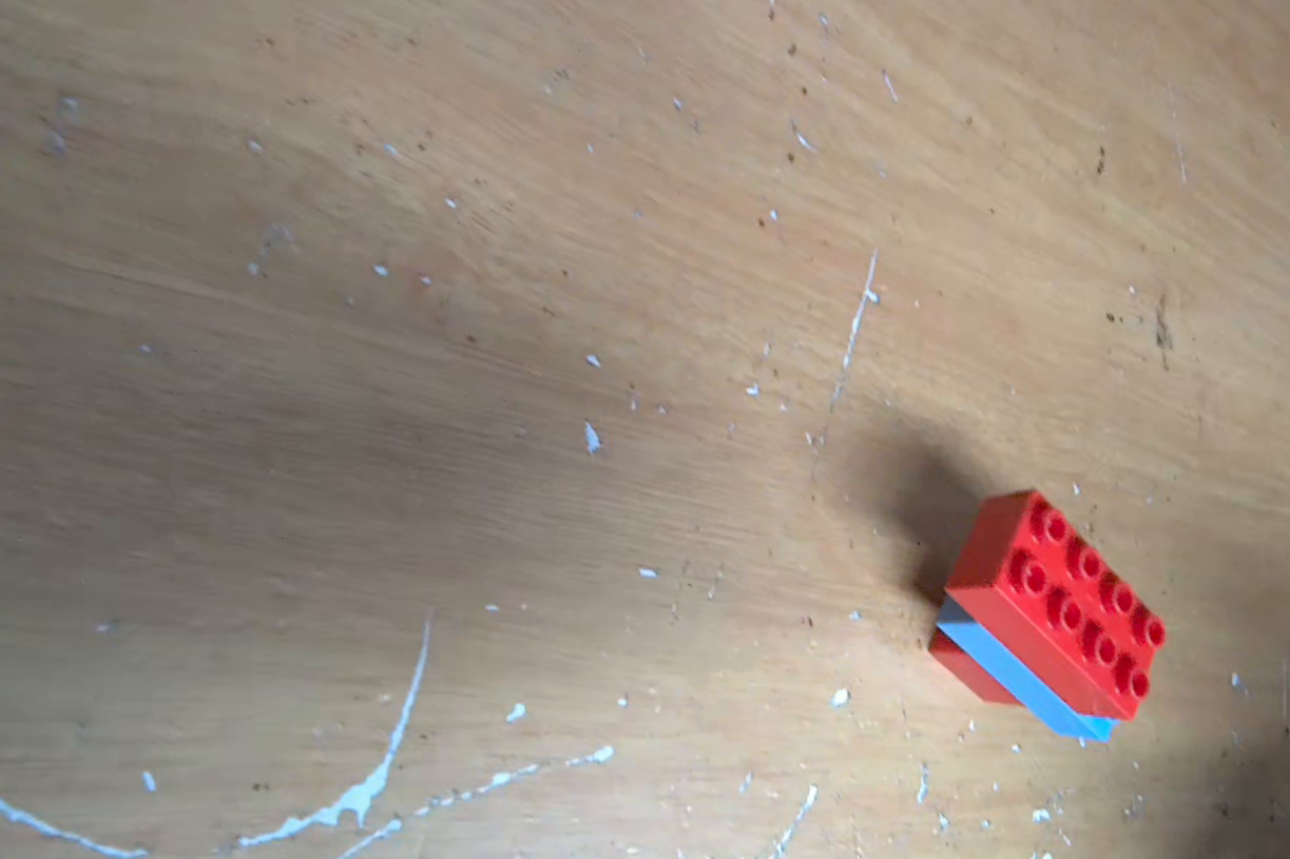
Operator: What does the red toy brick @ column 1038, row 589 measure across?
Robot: 1.4in
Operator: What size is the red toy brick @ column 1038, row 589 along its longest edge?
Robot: 2.7in
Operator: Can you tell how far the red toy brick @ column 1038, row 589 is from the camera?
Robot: 7.6in
